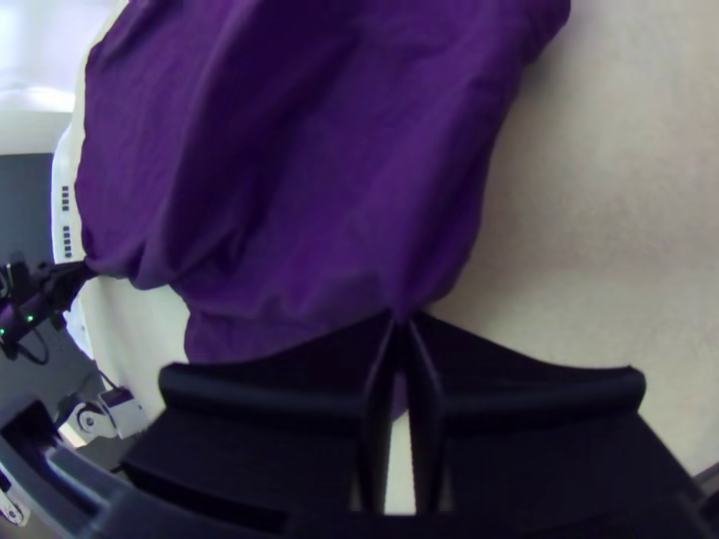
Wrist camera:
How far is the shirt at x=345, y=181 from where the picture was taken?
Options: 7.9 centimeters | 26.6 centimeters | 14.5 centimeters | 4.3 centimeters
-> 14.5 centimeters
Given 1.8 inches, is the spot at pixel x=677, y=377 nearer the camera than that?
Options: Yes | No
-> No
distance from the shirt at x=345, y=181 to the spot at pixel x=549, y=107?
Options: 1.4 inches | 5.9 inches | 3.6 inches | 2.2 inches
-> 3.6 inches
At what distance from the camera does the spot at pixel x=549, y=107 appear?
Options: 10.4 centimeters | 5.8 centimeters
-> 10.4 centimeters
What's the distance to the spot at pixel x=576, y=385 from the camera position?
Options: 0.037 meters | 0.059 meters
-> 0.037 meters
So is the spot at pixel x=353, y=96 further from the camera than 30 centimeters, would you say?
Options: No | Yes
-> No
